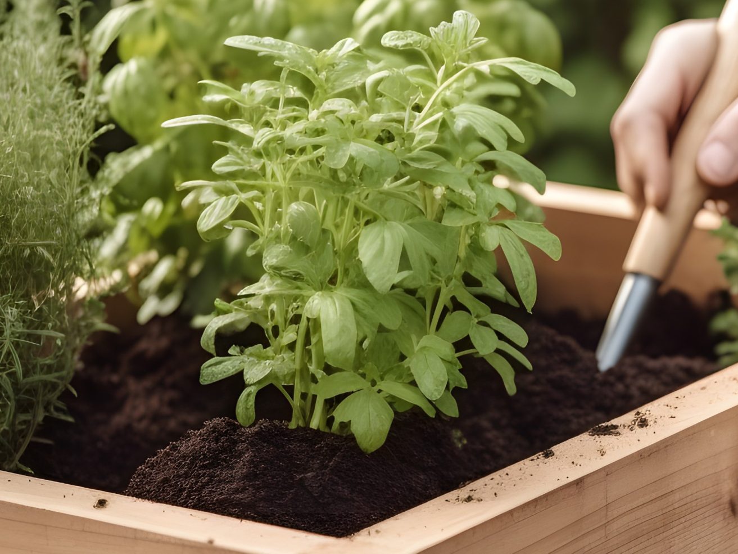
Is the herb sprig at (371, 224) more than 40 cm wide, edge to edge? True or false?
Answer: false
